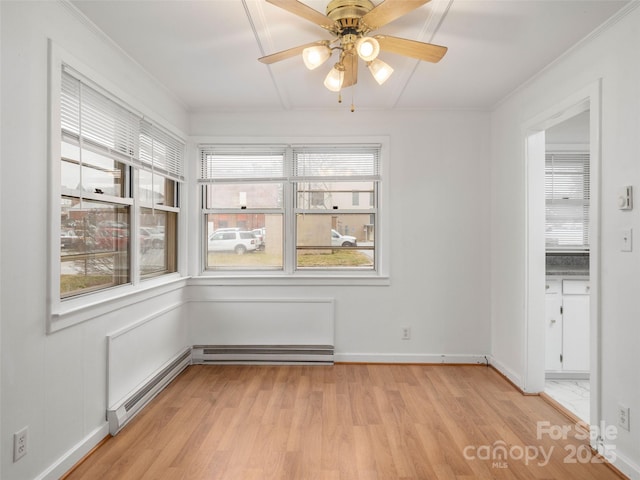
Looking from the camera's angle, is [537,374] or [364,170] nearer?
[537,374]

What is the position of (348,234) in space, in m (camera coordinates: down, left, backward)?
(-0.06, -0.30, -4.00)

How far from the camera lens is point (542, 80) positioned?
292 centimetres

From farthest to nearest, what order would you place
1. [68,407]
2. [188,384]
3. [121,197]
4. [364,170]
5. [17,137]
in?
1. [364,170]
2. [188,384]
3. [121,197]
4. [68,407]
5. [17,137]

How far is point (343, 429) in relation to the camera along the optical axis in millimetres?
2557

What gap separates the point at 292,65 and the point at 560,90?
1.93 metres

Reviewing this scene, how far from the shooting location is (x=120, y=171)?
2.73 meters

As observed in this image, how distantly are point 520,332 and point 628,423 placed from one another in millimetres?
1173

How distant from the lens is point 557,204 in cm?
418

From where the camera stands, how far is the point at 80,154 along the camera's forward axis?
2.22 m

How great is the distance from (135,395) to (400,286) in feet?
8.19

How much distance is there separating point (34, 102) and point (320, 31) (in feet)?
5.20

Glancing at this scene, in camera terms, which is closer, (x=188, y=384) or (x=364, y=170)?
(x=188, y=384)

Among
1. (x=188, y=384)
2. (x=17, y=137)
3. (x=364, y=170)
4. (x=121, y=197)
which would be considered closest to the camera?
(x=17, y=137)

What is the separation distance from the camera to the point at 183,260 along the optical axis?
3801mm

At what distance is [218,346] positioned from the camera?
152 inches

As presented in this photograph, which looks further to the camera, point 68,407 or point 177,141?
point 177,141

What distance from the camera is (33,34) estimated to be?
1843 millimetres

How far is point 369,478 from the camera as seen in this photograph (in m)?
2.05

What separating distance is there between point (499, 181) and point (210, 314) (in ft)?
10.3

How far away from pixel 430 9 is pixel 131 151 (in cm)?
221

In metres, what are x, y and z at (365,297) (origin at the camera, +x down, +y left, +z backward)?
(0.58, -0.46, -3.87)

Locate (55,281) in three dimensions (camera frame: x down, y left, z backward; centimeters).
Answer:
(22, 137, -198)
